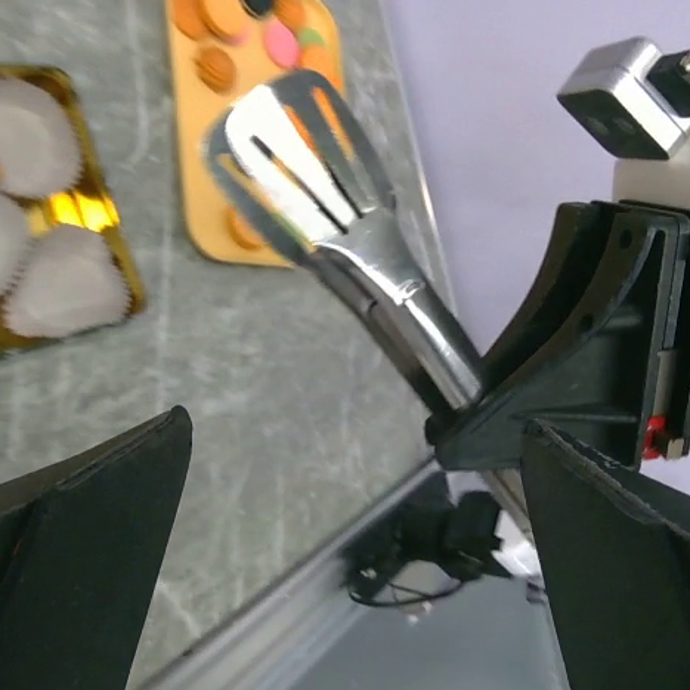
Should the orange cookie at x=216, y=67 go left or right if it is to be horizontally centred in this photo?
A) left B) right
B
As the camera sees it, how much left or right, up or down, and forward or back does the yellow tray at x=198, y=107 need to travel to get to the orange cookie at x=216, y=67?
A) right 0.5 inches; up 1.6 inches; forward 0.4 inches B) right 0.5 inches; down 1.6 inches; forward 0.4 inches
A
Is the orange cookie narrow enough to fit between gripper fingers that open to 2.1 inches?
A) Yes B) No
A
